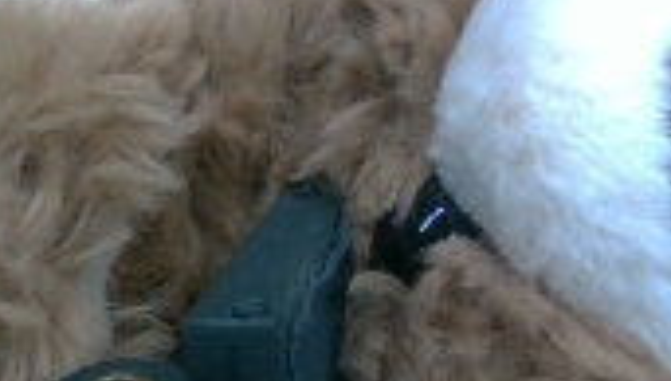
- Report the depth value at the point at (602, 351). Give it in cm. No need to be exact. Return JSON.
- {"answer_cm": 8}
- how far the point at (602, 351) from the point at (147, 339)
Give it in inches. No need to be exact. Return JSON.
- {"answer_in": 2}
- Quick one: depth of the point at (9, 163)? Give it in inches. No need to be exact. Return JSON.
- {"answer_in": 4}
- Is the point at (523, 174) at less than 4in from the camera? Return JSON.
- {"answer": true}
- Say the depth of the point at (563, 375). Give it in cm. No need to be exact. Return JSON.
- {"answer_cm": 8}
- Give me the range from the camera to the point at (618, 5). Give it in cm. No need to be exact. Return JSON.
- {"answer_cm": 8}
